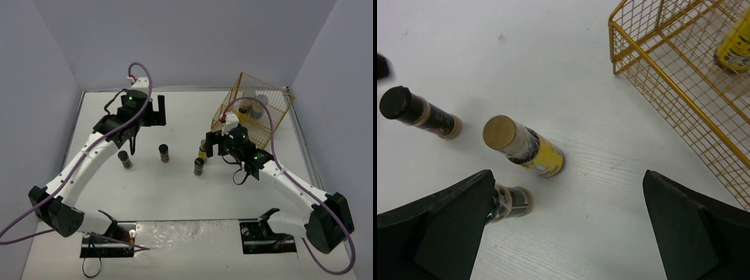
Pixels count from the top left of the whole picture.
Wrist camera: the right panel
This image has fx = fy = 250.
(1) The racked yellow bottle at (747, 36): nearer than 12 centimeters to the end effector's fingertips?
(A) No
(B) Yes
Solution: A
